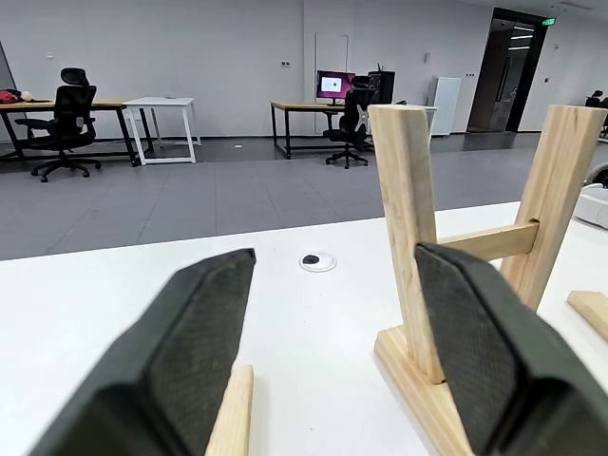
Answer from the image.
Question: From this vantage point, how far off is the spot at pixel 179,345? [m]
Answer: 0.058 m

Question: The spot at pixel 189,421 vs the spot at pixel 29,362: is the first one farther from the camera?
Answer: no

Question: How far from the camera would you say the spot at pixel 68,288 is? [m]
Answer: 0.372 m

